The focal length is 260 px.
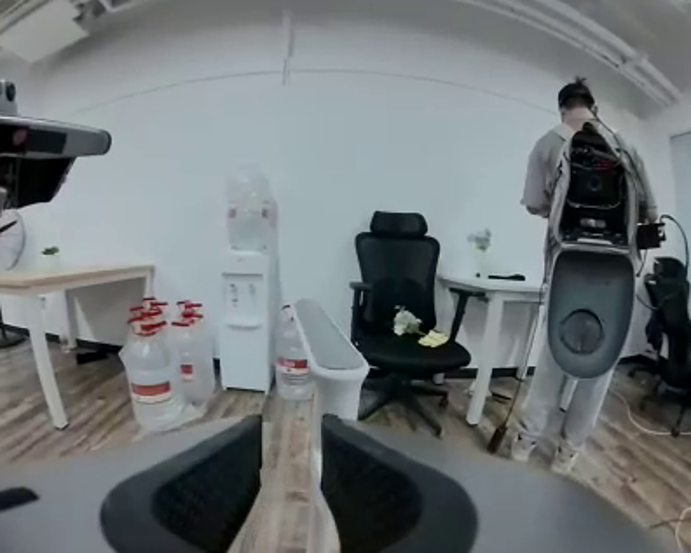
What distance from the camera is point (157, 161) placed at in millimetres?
1492

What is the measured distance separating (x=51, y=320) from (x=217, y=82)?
249.4cm

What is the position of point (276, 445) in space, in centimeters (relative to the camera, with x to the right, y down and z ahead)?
(-28.3, 75.5, 101.5)

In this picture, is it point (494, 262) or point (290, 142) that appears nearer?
point (290, 142)

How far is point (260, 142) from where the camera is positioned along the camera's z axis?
62.12 inches

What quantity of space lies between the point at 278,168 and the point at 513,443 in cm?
204.3

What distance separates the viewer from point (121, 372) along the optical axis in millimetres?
1347

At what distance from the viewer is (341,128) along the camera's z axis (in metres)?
1.633

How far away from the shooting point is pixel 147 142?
4.814 feet

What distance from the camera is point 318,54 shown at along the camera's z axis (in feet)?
5.167

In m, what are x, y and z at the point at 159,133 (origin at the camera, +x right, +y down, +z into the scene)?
(-1.287, -1.063, 1.475)

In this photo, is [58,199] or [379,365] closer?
[379,365]

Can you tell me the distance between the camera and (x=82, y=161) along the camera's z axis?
4.571 feet

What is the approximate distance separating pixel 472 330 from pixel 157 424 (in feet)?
6.459

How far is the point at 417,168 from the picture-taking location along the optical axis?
1.710m

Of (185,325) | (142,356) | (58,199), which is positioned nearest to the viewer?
(142,356)

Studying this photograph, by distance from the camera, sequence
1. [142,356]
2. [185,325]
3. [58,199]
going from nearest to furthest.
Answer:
1. [142,356]
2. [185,325]
3. [58,199]

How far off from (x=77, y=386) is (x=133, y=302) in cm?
72.1

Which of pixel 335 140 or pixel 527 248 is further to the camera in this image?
pixel 527 248

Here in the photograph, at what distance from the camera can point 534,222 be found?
1840mm

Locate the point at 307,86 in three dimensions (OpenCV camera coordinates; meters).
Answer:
(-0.211, -1.306, 1.585)

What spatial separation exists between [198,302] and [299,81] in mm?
1694

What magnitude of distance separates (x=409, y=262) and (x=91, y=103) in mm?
2813
